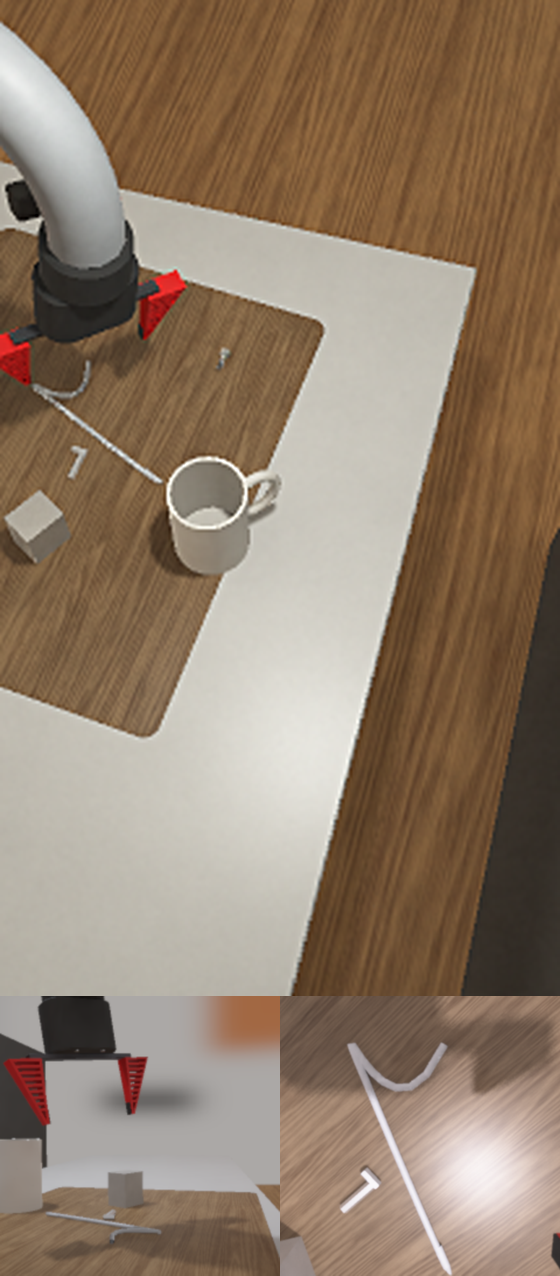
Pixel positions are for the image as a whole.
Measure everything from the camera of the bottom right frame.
From the lens, pixel 411,1103 is about 0.249m away.
The z-distance from the camera to the hex key @ 362,1190 is 0.256m.
Pixel 487,1246 is at a depth of 0.268m.
The camera sees pixel 287,1147 at a depth of 0.258m.
Between pixel 411,1103 and pixel 296,1211, the distance is 0.115m.
Going straight from pixel 522,1074 to the hex key @ 362,1190 covers 0.129m.
Seen from the camera, pixel 522,1074 lies at a depth of 0.243m.
